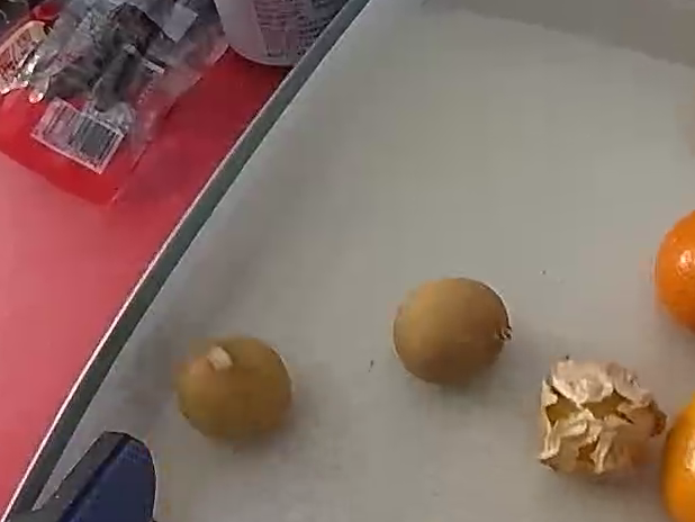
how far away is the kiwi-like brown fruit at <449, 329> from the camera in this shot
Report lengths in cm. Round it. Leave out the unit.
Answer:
15
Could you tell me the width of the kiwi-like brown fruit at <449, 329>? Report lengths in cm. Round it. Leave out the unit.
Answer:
3
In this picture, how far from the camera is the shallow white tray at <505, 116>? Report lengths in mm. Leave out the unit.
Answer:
222
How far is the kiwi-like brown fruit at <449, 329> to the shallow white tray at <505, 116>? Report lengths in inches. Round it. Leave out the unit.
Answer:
4
